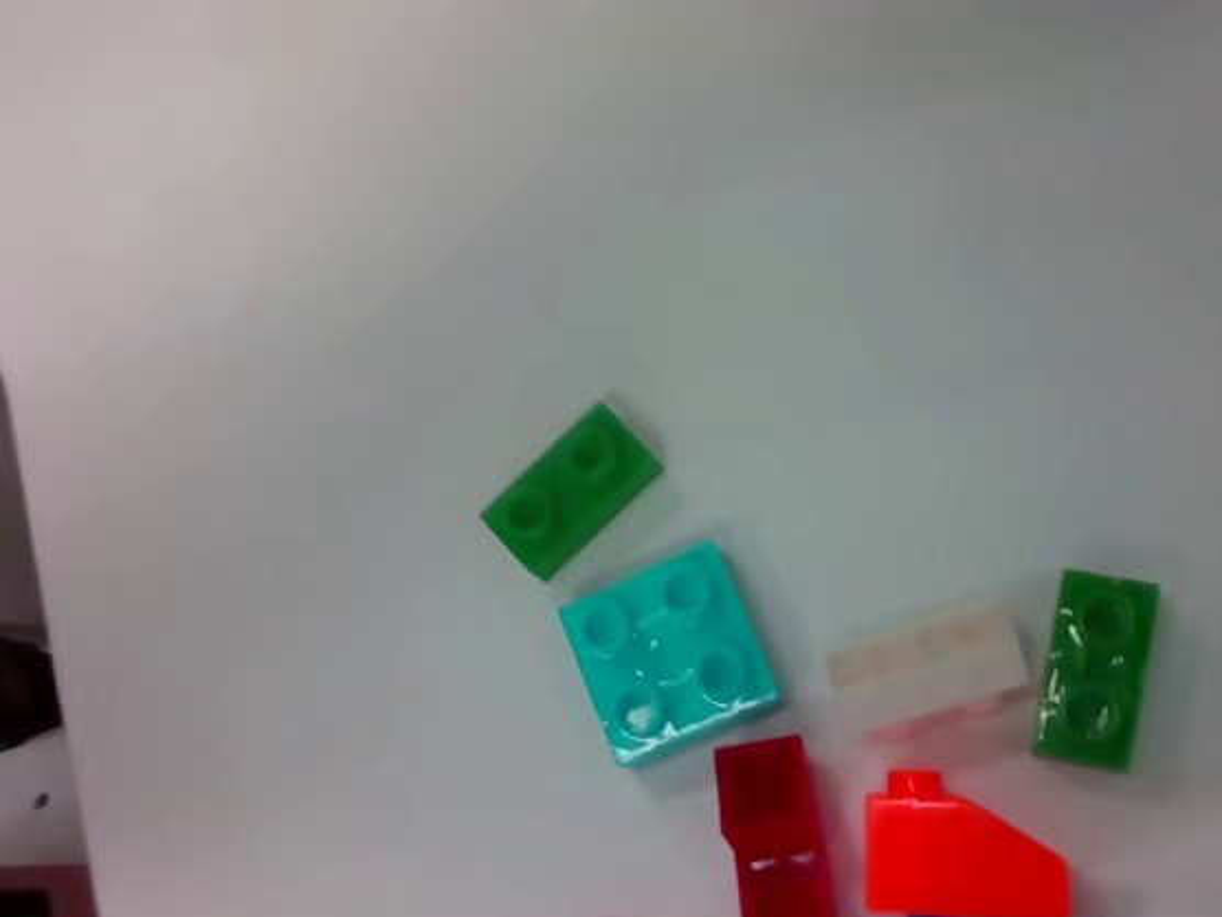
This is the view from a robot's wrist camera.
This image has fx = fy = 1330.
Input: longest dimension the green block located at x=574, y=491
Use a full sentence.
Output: A ruler laid along the green block located at x=574, y=491 would read about 0.031 meters.
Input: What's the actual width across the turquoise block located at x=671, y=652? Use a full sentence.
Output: From the image, the width of the turquoise block located at x=671, y=652 is estimated at 0.032 meters.
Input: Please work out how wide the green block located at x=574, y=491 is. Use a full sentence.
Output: The physical width of the green block located at x=574, y=491 comes out to 0.018 meters.
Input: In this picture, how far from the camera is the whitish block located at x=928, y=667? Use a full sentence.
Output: The whitish block located at x=928, y=667 appears at a camera distance of 0.221 meters.
